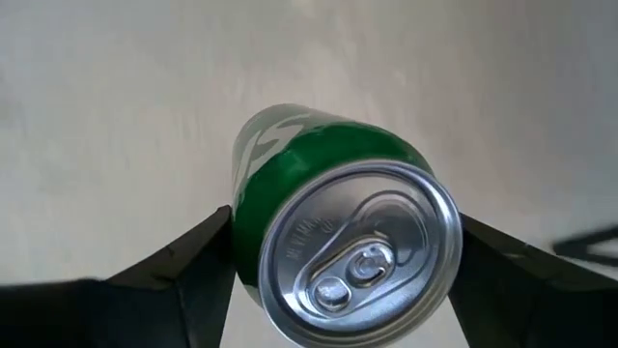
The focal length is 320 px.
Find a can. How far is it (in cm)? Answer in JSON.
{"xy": [346, 223], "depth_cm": 7.1}
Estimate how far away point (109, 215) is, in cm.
25.6
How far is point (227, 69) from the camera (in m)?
0.27
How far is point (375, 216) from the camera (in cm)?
7.2
